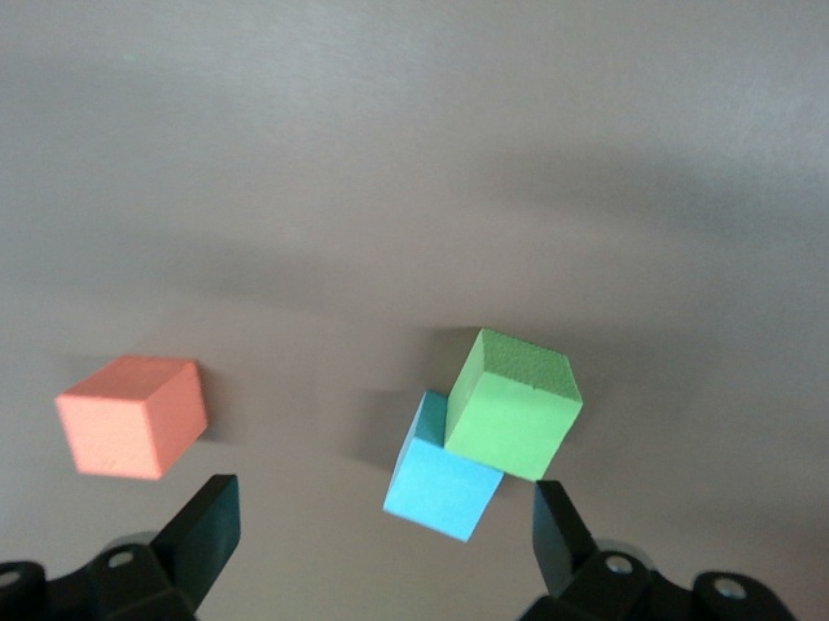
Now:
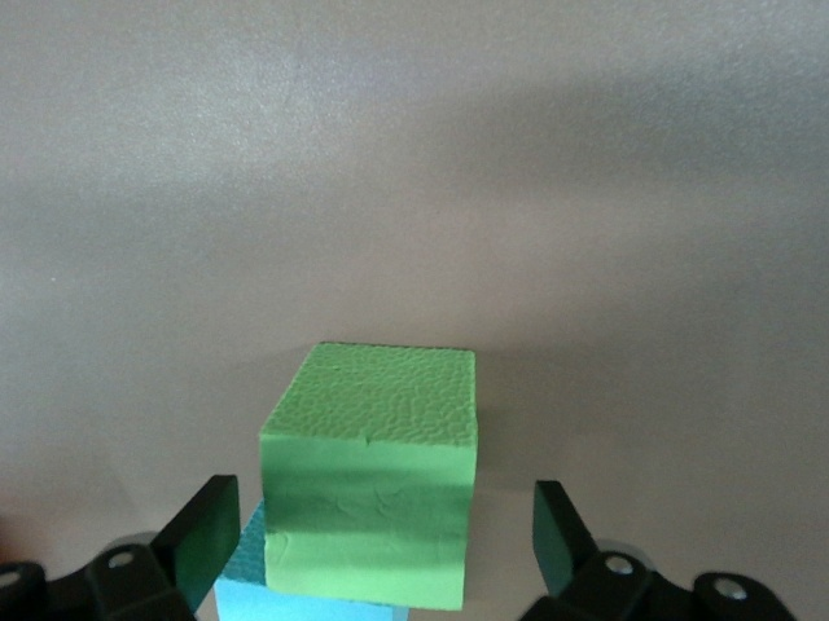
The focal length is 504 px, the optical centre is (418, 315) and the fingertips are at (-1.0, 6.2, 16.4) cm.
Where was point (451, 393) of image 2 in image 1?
[563, 375]
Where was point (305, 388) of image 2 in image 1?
[492, 353]
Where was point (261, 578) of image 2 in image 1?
[441, 443]
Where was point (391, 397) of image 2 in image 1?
[536, 369]
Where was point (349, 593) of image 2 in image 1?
[487, 457]
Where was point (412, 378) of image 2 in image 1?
[541, 362]
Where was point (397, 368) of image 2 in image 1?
[531, 354]
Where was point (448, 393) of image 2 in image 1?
[562, 375]
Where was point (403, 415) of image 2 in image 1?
[545, 380]
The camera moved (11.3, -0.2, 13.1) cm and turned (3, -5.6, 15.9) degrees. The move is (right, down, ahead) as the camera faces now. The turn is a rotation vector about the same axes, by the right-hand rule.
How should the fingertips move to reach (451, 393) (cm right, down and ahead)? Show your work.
Match in image 1: (563, 375)
Lens distortion: small
Without the rotation = (563, 375) rotated by (-3, 5.6, -15.9) degrees = (634, 353)
Parallax in x = 634 − 451 = 183 px
Pixels from centre = 634 − 418 = 216 px
Depth = (focal length × move right − pixels from centre × move ahead) ÷ parallax = (504 × 11.3 − 216 × 13.1) ÷ 183 = (5695.2 − 2829.6) ÷ 183 = 2865.6 ÷ 183 = 15.7 cm
Right of the camera = (x − centre x) × depth ÷ focal length = (451 − 418) × 15.7 ÷ 504 = 1.0 cm
Down from the camera = (y − centre y) × depth ÷ focal length = (393 − 315) × 15.7 ÷ 504 = 2.4 cm
From the fingertips = (right, down, depth) − fingertips = (1.0, 2.4, 15.7) − (-1.0, 6.2, 16.4) = (2.0, -3.8, -0.7) cm
Between the fingers? no
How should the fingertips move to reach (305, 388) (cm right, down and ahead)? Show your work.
Match in image 1: (492, 353)
Lens distortion: small
Without the rotation = (492, 353) rotated by (-3, 5.6, -15.9) degrees = (555, 351)
Parallax in x = 555 − 305 = 250 px
Pixels from centre = 555 − 418 = 137 px
Depth = (focal length × move right − pixels from centre × move ahead) ÷ parallax = (504 × 11.3 − 137 × 13.1) ÷ 250 = (5695.2 − 1794.7) ÷ 250 = 3900.5 ÷ 250 = 15.6 cm
Right of the camera = (x − centre x) × depth ÷ focal length = (305 − 418) × 15.6 ÷ 504 = -3.5 cm
Down from the camera = (y − centre y) × depth ÷ focal length = (388 − 315) × 15.6 ÷ 504 = 2.3 cm
From the fingertips = (right, down, depth) − fingertips = (-3.5, 2.3, 15.6) − (-1.0, 6.2, 16.4) = (-2.5, -3.9, -0.8) cm
Between the fingers? no
